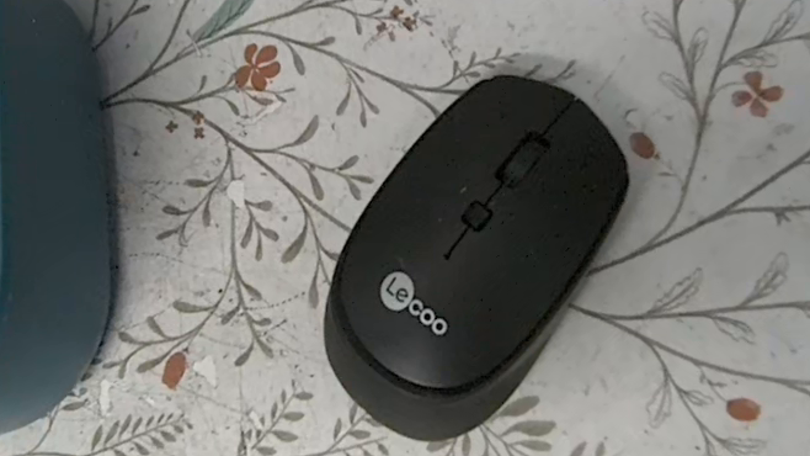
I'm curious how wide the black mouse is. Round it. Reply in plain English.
6 centimeters wide.
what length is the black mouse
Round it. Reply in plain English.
10 centimeters.
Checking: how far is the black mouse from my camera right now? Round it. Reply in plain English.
Around 21 centimeters.
